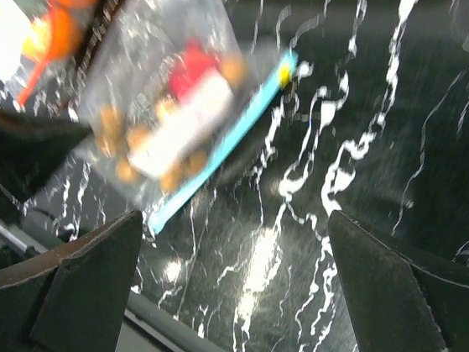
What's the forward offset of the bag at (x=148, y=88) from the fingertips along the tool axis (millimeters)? 258 mm
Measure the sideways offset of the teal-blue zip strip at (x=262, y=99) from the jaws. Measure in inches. right: 1.0 in
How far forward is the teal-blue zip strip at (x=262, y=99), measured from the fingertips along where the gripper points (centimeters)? 17.5 cm
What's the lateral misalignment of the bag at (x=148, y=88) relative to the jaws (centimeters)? left: 10.8 cm
